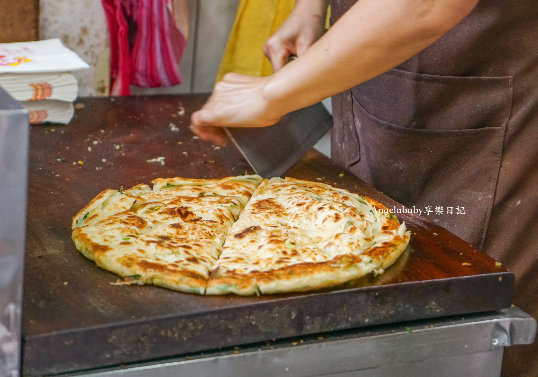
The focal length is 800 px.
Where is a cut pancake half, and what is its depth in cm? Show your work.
Position in the image: (305, 240)
Edge pixels: (220, 256), (402, 222)
Size in pixels = sqrt((402 - 220)^2 + (256 - 222)^2) = 185 px
Real size: about 17.4 cm
Distance = focal length * real size / size in pixels = 800 * 17.4 / 185 = 75.2 cm
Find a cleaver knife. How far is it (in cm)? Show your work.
Position in the image: (282, 140)
Edge pixels: (244, 156), (331, 118)
Size in pixels = sqrt((331 - 244)^2 + (156 - 118)^2) = 95 px
Real size: about 10.8 cm
Distance = focal length * real size / size in pixels = 800 * 10.8 / 95 = 90.9 cm
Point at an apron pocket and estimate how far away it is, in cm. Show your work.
Position in the image: (438, 163)
Edge pixels: (357, 130), (496, 184)
Size in pixels = sqrt((496 - 357)^2 + (184 - 130)^2) = 149 px
Real size: about 16.9 cm
Distance = focal length * real size / size in pixels = 800 * 16.9 / 149 = 90.7 cm
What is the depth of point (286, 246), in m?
0.738
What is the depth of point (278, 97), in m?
0.759
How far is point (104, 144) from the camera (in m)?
1.035
